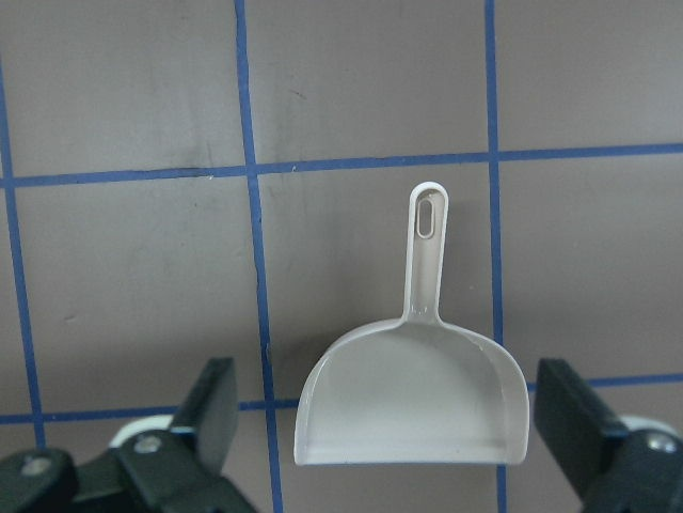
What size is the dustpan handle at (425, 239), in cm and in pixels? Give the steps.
True span: about 13.5 cm
Opposite edges: (419, 322), (430, 182)
Apparent span = sqrt((430 - 419)^2 + (322 - 182)^2) = 140 px
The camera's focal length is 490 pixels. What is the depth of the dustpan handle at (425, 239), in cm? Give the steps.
Depth = focal length * true span / apparent span = 490 * 13.5 / 140 = 47.2 cm
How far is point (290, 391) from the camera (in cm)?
49.4
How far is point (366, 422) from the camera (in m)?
0.44
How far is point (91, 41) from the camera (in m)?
0.47
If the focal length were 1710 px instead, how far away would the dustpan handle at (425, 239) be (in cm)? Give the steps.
Depth = focal length * true span / apparent span = 1710 * 13.5 / 140 = 164.9 cm
